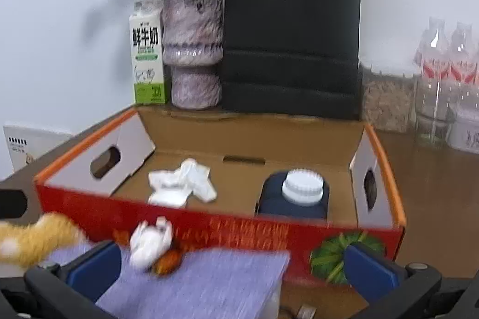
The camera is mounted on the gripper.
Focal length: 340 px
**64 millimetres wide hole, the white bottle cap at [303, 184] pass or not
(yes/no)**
yes

